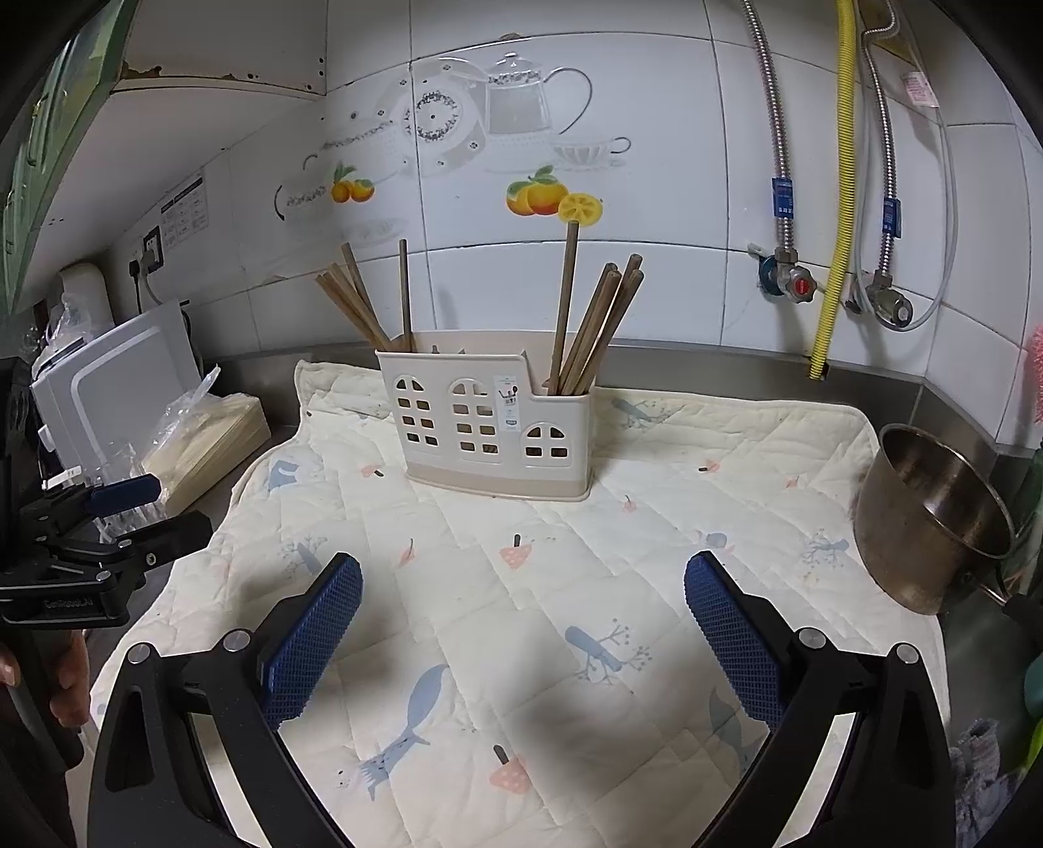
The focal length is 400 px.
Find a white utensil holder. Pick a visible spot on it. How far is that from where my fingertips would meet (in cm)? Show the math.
Where the fingertips would meet: at (523, 554), depth ≈ 12.9 cm
White utensil holder: at (476, 416), depth ≈ 34.4 cm
Forward = object depth - fingertip depth = 34.4 - 12.9 = 21.5 cm
Right of the fingertips ≈ -3.9 cm
Down from the fingertips ≈ -6.0 cm
Straight-line distance = √(forward² + right² + down²) = √(21.5² + (-3.9)² + (-6.0)²) = 22.7 cm
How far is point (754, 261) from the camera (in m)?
0.338
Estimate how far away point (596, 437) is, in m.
0.435
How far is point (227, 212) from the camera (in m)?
0.420
